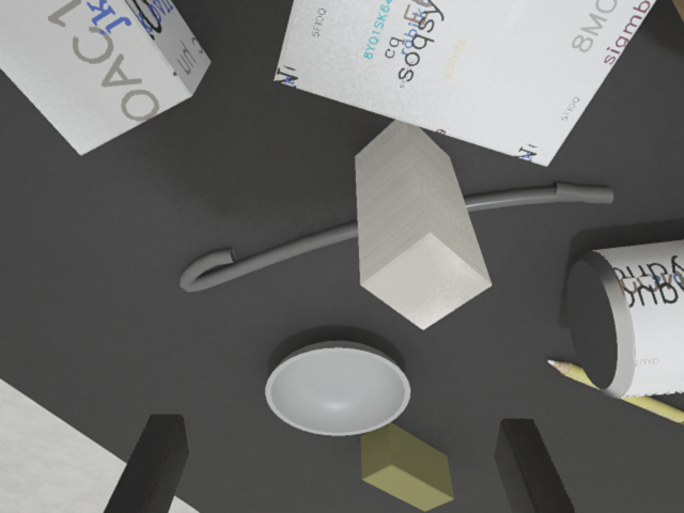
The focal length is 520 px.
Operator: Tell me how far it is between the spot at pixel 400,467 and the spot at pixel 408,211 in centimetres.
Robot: 21.9 centimeters
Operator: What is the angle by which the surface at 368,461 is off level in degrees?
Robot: 90°
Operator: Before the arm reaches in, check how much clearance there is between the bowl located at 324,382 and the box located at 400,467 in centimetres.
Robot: 2.2 centimeters
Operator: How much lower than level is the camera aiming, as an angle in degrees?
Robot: 51°
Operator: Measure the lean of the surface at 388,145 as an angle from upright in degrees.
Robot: 0°
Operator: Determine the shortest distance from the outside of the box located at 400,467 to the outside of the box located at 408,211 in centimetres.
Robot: 17.4 centimeters
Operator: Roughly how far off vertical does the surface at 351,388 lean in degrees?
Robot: 89°
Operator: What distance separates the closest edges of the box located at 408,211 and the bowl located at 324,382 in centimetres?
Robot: 8.3 centimeters
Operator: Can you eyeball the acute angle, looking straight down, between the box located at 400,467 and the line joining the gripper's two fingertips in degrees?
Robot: 44°
